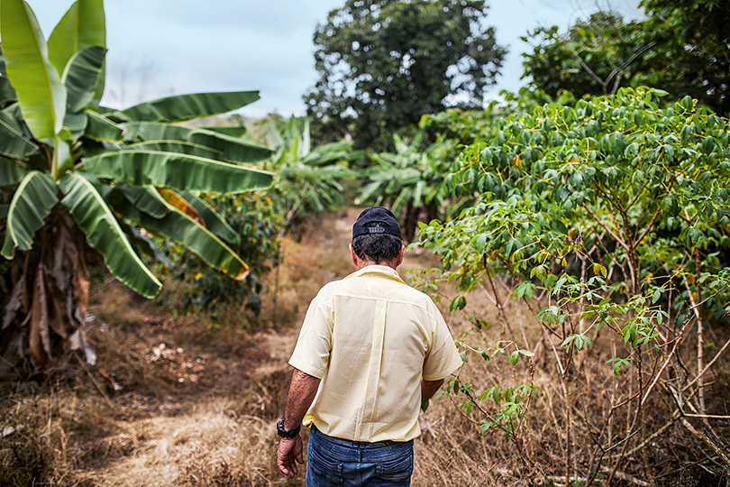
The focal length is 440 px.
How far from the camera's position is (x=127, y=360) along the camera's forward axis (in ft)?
16.2

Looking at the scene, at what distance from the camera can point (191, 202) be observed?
5.51 metres

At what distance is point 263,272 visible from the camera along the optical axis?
20.9ft

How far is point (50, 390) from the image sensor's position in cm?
407

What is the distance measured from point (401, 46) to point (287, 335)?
47.5 ft

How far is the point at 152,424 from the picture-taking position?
12.7 ft

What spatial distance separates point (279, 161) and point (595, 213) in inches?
271

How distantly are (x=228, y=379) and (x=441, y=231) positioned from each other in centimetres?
355

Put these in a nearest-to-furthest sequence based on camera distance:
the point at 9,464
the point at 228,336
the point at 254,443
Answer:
1. the point at 9,464
2. the point at 254,443
3. the point at 228,336

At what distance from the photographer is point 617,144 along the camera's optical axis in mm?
2258

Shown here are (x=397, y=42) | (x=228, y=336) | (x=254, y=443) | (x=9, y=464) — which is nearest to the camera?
(x=9, y=464)

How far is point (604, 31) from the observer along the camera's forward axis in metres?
5.73

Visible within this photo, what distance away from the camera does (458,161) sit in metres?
2.61

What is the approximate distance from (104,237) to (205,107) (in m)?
2.23

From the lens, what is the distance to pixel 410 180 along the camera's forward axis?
12.3m

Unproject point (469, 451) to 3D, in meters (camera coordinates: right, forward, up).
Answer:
(0.71, 3.01, -1.41)

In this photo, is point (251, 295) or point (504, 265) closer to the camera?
point (504, 265)

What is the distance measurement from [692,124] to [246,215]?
497cm

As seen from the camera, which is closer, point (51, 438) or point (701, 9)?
point (51, 438)

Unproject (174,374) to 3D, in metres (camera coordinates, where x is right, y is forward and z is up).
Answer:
(-2.15, 5.00, -1.48)

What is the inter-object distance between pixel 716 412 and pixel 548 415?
1391 mm

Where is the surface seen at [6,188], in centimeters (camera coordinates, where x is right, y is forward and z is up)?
(-391, 484, 60)

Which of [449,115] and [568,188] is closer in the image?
[568,188]
